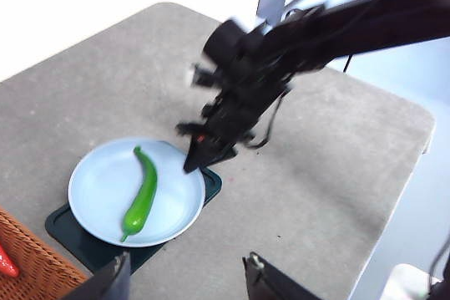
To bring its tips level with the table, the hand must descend 0.379 metres.
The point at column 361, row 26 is 0.320 metres above the table.
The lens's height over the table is 0.498 metres.
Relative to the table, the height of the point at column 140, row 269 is 0.000 metres.
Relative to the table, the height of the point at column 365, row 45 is 0.304 metres.
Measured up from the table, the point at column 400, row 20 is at 0.340 metres.
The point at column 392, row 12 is 0.343 metres above the table.
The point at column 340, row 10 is 0.325 metres above the table.
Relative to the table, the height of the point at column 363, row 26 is 0.321 metres.
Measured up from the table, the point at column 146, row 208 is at 0.017 metres.
